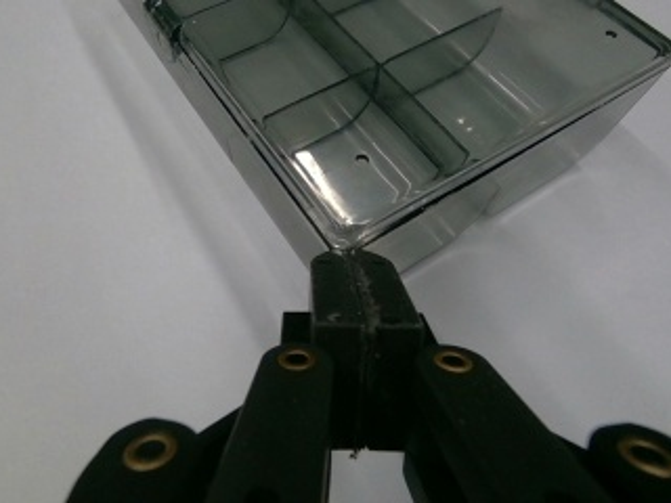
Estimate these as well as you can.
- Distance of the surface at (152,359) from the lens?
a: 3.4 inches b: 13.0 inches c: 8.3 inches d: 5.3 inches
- d: 5.3 inches
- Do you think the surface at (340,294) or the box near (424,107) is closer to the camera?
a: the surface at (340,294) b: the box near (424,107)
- a: the surface at (340,294)
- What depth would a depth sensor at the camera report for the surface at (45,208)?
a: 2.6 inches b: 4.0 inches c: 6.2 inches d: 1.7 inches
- c: 6.2 inches
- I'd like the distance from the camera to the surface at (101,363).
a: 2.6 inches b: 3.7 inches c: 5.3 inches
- c: 5.3 inches
